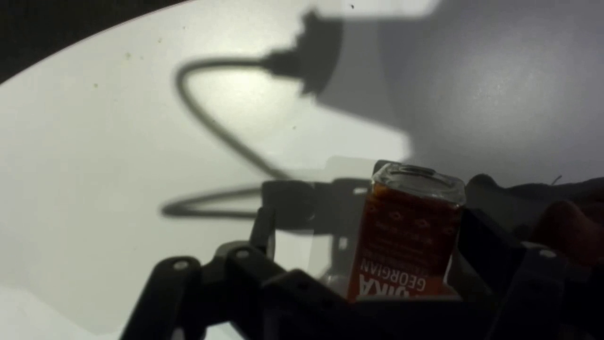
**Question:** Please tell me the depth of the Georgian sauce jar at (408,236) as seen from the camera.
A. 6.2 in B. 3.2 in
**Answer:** A.

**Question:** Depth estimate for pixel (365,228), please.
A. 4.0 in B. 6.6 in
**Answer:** B.

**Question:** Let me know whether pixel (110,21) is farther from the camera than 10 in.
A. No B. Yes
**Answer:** A.

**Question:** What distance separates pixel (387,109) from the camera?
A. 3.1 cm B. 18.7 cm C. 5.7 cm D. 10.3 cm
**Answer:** B.

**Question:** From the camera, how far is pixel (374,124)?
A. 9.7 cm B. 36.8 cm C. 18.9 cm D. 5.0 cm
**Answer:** C.

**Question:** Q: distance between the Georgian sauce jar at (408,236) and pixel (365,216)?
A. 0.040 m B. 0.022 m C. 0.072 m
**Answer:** B.

